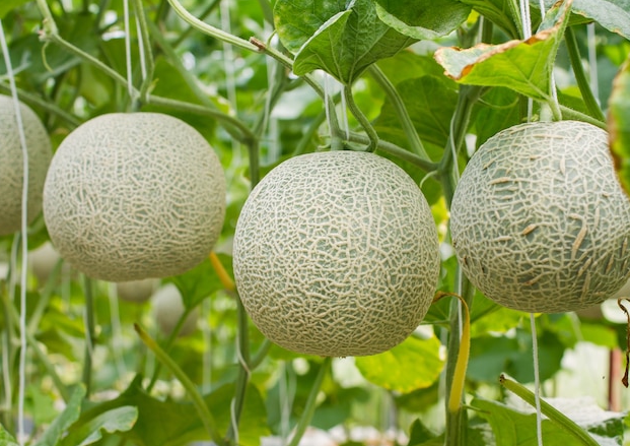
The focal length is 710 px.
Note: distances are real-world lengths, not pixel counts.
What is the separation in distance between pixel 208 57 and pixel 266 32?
0.31m

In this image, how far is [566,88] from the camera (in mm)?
1014

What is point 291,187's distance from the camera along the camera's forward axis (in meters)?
0.60

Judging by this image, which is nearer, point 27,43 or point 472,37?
point 472,37

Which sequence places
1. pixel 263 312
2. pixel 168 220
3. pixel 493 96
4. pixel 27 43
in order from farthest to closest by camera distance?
1. pixel 27 43
2. pixel 493 96
3. pixel 168 220
4. pixel 263 312

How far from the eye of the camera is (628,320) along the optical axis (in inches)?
22.1

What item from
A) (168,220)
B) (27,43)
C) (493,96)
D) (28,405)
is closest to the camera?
(168,220)

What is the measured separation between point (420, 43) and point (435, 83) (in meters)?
0.24

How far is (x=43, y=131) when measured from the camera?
97cm

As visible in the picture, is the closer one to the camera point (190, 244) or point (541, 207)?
point (541, 207)

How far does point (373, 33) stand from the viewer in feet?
1.93

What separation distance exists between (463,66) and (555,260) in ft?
0.50

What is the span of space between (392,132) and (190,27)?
0.47m

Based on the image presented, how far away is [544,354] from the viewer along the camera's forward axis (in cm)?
175

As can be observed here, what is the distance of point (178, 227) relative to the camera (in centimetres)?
76

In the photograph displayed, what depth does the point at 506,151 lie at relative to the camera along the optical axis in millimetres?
532

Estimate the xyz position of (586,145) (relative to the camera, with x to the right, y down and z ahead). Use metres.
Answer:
(0.20, -0.06, 0.51)

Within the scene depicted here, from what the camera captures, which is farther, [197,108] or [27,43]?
[27,43]

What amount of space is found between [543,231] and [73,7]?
163 centimetres

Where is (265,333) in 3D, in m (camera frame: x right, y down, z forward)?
(-0.04, 0.10, 0.63)

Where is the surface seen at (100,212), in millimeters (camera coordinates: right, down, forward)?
(-226, -11, 746)

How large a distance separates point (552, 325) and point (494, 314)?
849mm

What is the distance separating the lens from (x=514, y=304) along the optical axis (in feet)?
1.82
